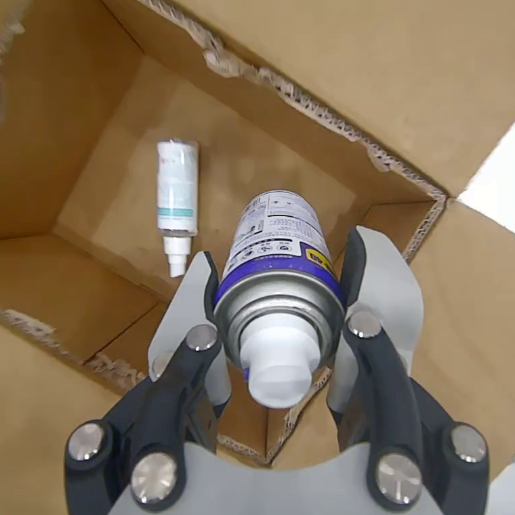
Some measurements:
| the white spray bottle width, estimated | 3.8 centimetres |
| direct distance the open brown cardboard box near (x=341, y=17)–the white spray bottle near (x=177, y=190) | 21.0 centimetres |
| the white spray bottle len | 13.8 centimetres |
